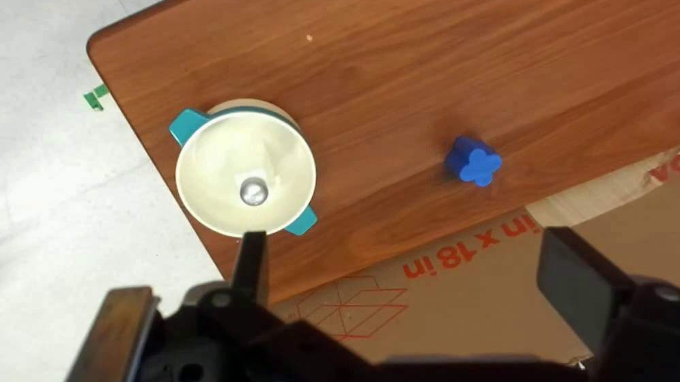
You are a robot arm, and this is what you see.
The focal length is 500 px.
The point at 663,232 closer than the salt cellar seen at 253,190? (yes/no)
No.
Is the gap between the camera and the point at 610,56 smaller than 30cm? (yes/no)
No.
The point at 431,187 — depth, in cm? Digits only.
54.0
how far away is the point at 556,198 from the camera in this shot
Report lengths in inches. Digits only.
22.4
